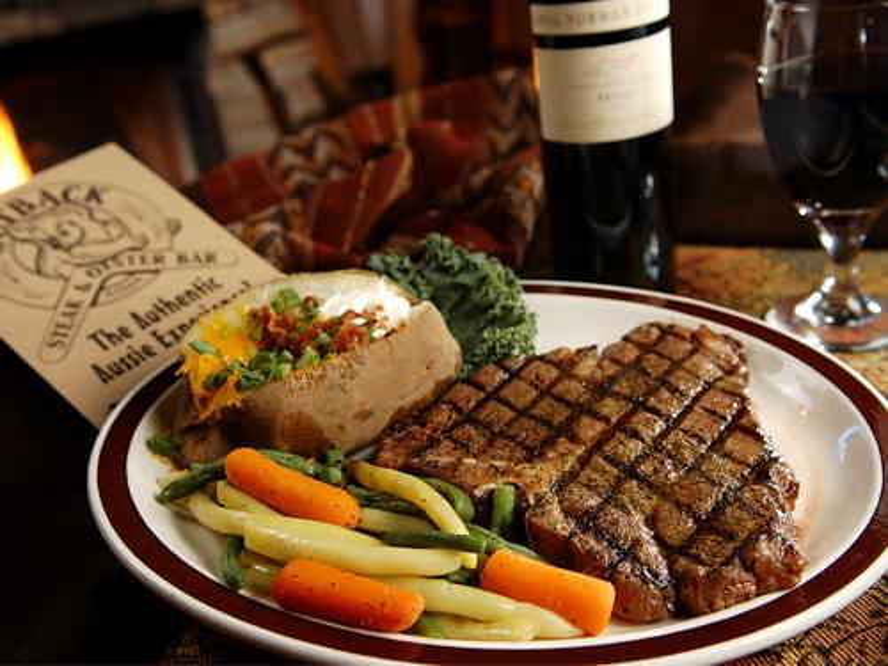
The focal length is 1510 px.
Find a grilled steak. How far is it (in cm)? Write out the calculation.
Position in the image: (626, 466)
Edges: (437, 402), (792, 526)
Size in the image = √((792 − 437)² + (526 − 402)²) = 376 px
True size ≈ 14.3 cm
Distance = focal length × true size / size in the image = 1510 × 14.3 / 376 = 57.4 cm
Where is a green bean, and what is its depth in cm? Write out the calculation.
Position in the image: (434, 540)
Edges: (379, 535), (485, 544)
Size in the image = √((485 − 379)² + (544 − 535)²) = 106 px
True size ≈ 3.8 cm
Distance = focal length × true size / size in the image = 1510 × 3.8 / 106 = 54.1 cm
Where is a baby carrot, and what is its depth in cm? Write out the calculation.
Position in the image: (345, 597)
Edges: (274, 579), (420, 613)
Size in the image = √((420 − 274)² + (613 − 579)²) = 150 px
True size ≈ 5.1 cm
Distance = focal length × true size / size in the image = 1510 × 5.1 / 150 = 51.3 cm
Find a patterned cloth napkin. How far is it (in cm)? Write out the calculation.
Position in the image: (391, 180)
Edges: (210, 212), (537, 148)
Size in the image = √((537 − 210)² + (212 − 148)²) = 333 px
True size ≈ 19.0 cm
Distance = focal length × true size / size in the image = 1510 × 19.0 / 333 = 86.2 cm
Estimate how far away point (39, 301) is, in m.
0.716
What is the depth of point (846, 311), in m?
0.720
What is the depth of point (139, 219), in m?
0.768
